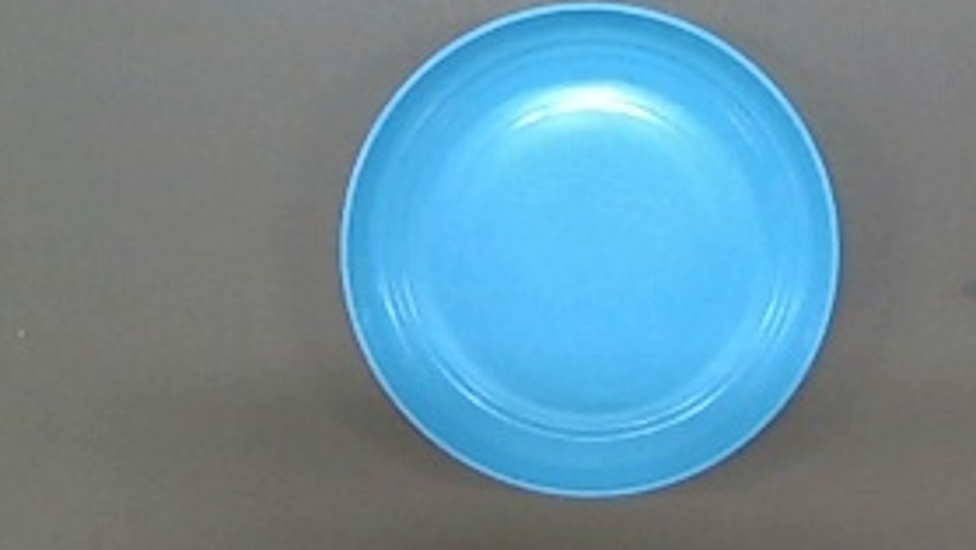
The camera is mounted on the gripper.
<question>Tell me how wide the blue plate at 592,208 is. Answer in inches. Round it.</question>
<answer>8 inches</answer>
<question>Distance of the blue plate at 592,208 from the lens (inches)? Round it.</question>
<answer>22 inches</answer>
